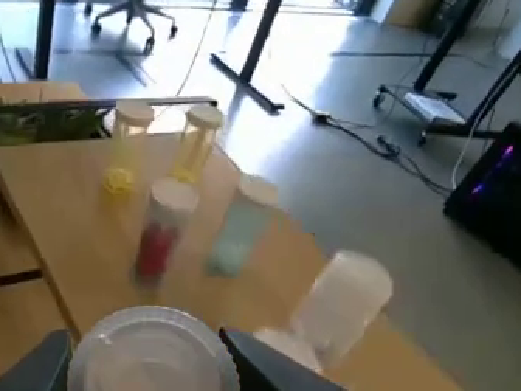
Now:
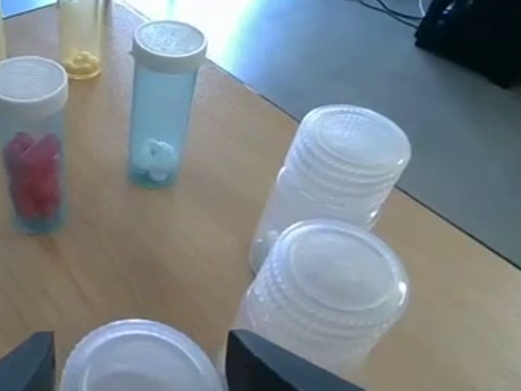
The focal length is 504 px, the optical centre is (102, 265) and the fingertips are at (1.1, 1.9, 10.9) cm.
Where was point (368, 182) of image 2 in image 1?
[364, 303]
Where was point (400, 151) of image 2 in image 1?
[387, 290]
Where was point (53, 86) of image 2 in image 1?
[189, 202]
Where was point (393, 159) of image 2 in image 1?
[382, 294]
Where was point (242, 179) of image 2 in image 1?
[283, 285]
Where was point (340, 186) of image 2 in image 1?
[347, 303]
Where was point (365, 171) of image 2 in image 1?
[364, 297]
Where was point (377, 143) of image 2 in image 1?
[373, 283]
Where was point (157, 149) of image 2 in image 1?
[232, 253]
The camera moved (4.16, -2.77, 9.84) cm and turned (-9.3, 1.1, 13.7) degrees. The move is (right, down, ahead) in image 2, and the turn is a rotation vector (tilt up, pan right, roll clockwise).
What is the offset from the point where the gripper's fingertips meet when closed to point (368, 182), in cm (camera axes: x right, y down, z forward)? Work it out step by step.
Same point in image 1: (364, 303)
Lens distortion: small
With the camera's turn undone = (364, 303) rotated by (9.3, -1.1, -13.7) degrees = (346, 160)
Disparity in x = 346 - 368 = -22 px
Pixels from centre = 346 - 102 = 244 px
Depth = (focal length * move right - pixels from centre * move ahead) / disparity = (504 * 4.16 - 244 * 9.84) / (-22) = (2096.64 - 2400.96) / (-22) = -304.32 / (-22) = 13.8 cm
Right of the camera = (x - centre x) * depth / focal length = (368 - 102) * 13.8 / 504 = 7.3 cm
Down from the camera = (y - centre y) * depth / focal length = (182 - 265) * 13.8 / 504 = -2.3 cm
From the fingertips = (right, down, depth) - fingertips = (7.3, -2.3, 13.8) - (1.1, 1.9, 10.9) = (6.2, -4.2, 2.9) cm
Between the fingers? no
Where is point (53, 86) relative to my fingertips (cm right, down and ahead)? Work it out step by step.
Same point in image 1: (189, 202)
Lens distortion: small
With the camera's turn undone = (189, 202) rotated by (9.3, -1.1, -13.7) degrees = (154, 99)
Disparity in x = 154 - 53 = 101 px
Pixels from centre = 154 - 102 = 52 px
Depth = (focal length * move right - pixels from centre * move ahead) / disparity = (504 * 4.16 - 52 * 9.84) / 101 = (2096.64 - 511.68) / 101 = 1584.96 / 101 = 15.7 cm
Right of the camera = (x - centre x) * depth / focal length = (53 - 102) * 15.7 / 504 = -1.5 cm
Down from the camera = (y - centre y) * depth / focal length = (86 - 265) * 15.7 / 504 = -5.6 cm
From the fingertips = (right, down, depth) - fingertips = (-1.5, -5.6, 15.7) - (1.1, 1.9, 10.9) = (-2.6, -7.5, 4.8) cm
Between the fingers? no
